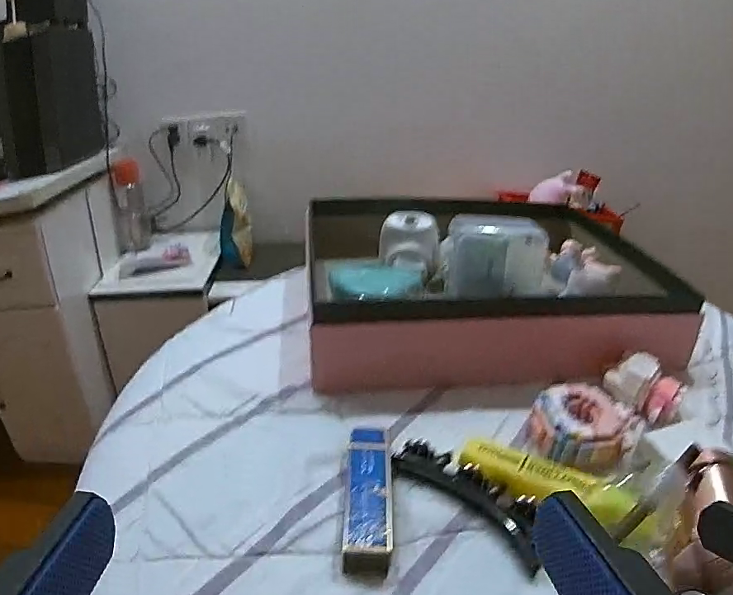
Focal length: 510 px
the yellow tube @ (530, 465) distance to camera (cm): 22.4
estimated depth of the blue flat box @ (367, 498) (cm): 20.4
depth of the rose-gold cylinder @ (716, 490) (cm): 16.9
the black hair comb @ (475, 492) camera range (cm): 21.2
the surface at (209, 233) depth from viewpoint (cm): 142.1
